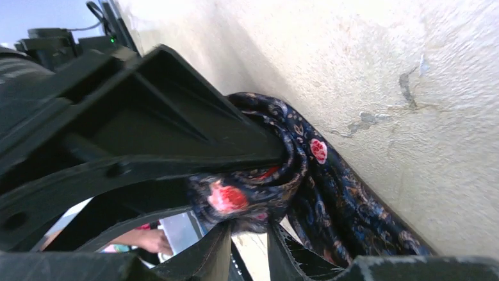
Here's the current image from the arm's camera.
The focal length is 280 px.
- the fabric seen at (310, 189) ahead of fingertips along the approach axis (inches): 0.3
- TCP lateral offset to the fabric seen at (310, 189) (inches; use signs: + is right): 1.3
